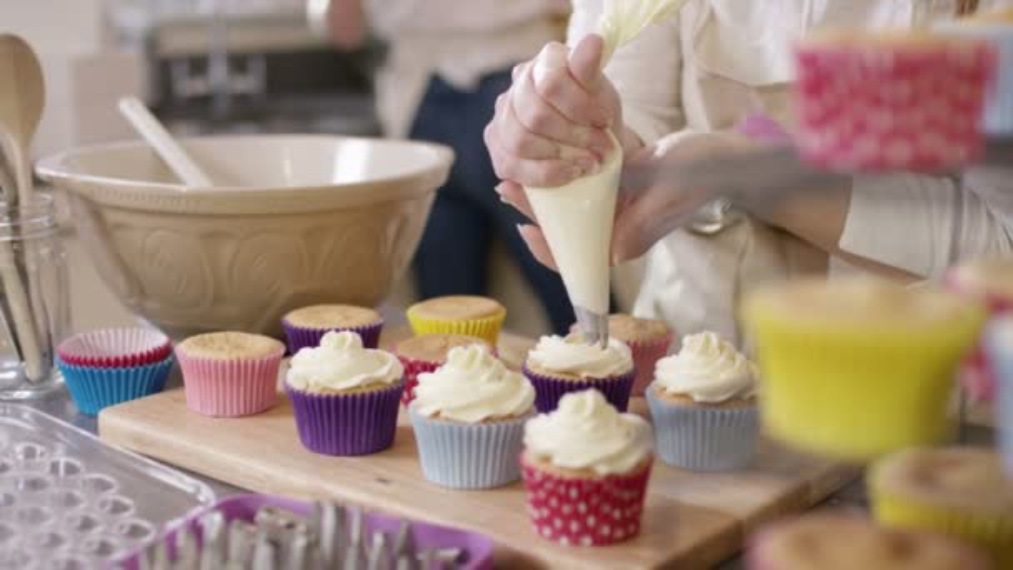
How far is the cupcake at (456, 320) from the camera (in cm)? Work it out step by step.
Opposite edges: (406, 309), (504, 322)
Real size ≈ 6.8 cm
Apparent size = √((504 − 406)² + (322 − 309)²) = 99 px
Focal length ≈ 2340 px
Depth = focal length × real size / apparent size = 2340 × 6.8 / 99 = 160.7 cm
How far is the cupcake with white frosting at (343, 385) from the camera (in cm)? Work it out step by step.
Opposite edges: (343, 330), (343, 456)
Real size ≈ 7.7 cm
Apparent size = 456 − 330 = 126 px
Depth = focal length × real size / apparent size = 2340 × 7.7 / 126 = 143.0 cm
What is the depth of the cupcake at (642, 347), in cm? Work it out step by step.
Opposite edges: (640, 317), (640, 396)
Real size ≈ 5.3 cm
Apparent size = 396 − 317 = 79 px
Depth = focal length × real size / apparent size = 2340 × 5.3 / 79 = 157.0 cm
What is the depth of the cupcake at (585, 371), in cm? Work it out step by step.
Opposite edges: (523, 372), (634, 372)
Real size ≈ 6.9 cm
Apparent size = 634 − 523 = 111 px
Depth = focal length × real size / apparent size = 2340 × 6.9 / 111 = 145.5 cm
